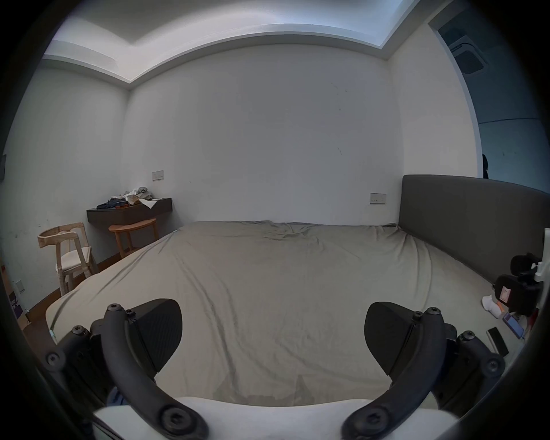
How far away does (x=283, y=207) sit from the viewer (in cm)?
139.4

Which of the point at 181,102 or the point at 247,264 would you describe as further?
the point at 181,102

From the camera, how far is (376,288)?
50.9 centimetres

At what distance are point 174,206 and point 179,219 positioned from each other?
152 mm

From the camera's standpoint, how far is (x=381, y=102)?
1.06m

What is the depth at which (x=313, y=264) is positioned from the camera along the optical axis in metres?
0.73

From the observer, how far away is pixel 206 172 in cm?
137.7

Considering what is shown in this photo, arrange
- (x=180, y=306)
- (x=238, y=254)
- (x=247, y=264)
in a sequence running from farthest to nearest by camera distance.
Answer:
(x=238, y=254), (x=247, y=264), (x=180, y=306)

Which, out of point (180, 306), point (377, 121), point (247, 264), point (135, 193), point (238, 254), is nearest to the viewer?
point (180, 306)

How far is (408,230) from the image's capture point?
1108 millimetres

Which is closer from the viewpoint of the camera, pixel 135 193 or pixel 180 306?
pixel 180 306

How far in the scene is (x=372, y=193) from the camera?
4.208 ft

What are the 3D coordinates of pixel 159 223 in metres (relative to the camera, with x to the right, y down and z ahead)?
(-1.310, 0.025, 1.548)

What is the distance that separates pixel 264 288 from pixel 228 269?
0.687 ft

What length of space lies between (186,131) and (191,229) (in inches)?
38.22

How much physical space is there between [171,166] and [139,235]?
74.5cm

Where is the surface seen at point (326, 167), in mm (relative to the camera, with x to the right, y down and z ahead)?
(429, -448, 1281)

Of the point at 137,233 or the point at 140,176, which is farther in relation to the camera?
the point at 140,176

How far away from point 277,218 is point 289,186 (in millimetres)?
304

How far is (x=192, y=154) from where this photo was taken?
1.35 metres

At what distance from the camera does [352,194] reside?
130.8cm

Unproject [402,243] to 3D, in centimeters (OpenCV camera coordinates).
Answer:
(87.4, 15.7, 89.0)

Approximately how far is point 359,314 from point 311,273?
283 mm
